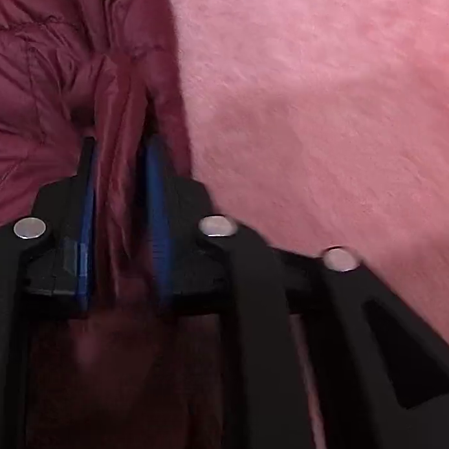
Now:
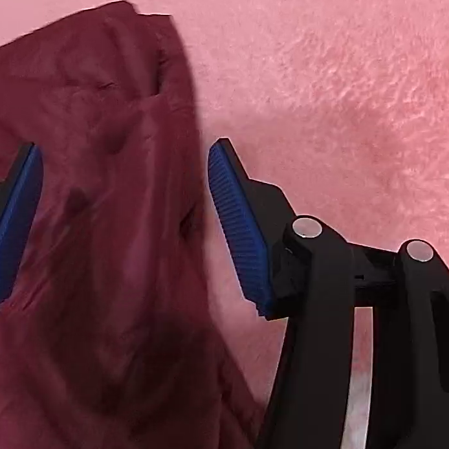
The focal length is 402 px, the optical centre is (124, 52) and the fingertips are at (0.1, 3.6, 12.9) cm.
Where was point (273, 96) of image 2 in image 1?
[297, 34]
